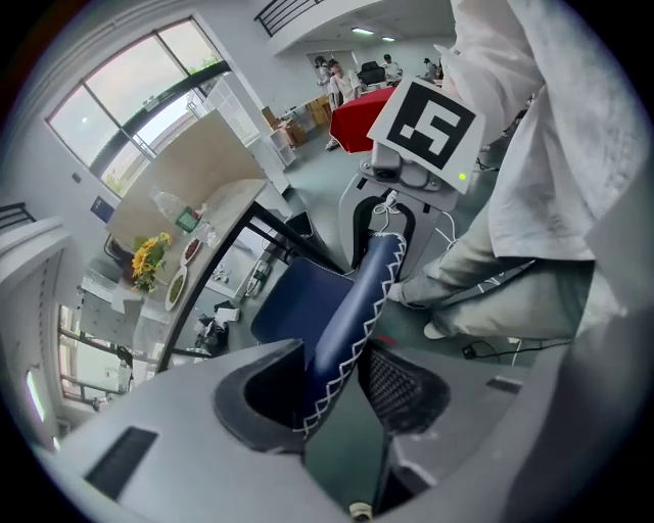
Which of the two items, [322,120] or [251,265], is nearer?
[251,265]

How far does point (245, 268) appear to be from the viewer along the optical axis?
152.3 cm

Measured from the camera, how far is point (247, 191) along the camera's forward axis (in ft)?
1.573

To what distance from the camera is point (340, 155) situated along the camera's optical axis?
196.1 centimetres

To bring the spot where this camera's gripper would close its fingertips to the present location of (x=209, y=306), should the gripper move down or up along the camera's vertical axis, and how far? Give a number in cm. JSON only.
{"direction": "down", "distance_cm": 46.7}

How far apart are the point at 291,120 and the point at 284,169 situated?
61.30 inches

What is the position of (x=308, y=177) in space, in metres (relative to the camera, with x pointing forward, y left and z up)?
(1.959, 0.293, 1.164)

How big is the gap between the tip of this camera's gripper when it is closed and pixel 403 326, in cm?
87.6

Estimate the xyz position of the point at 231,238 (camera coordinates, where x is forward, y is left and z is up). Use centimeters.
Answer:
(43.5, 30.8, 7.2)

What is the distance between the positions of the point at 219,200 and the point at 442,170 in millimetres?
820

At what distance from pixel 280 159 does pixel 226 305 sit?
2.476 metres

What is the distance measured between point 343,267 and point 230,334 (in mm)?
1159

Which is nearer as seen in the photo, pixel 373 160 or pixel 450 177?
pixel 450 177

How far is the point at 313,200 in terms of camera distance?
5.325 ft

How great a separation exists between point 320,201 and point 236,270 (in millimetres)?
1191

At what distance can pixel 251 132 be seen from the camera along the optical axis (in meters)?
2.098

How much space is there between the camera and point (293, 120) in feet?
9.012

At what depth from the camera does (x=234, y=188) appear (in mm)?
589

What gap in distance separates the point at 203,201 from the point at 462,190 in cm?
123.1

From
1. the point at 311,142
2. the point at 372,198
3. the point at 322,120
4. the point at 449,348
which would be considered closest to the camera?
the point at 372,198

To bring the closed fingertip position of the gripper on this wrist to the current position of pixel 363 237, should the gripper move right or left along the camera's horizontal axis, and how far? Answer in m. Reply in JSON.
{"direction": "right", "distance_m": 0.036}

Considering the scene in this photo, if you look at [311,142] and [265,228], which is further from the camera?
[311,142]

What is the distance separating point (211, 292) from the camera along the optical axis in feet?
5.159

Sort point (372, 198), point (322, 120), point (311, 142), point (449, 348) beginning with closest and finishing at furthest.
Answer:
point (372, 198) → point (449, 348) → point (311, 142) → point (322, 120)

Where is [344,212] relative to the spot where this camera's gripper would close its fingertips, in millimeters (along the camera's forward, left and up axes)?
(62, -10, 109)

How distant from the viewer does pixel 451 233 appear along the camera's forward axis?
0.885 metres

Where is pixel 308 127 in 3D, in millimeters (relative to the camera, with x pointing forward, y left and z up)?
(3205, 547, 3461)
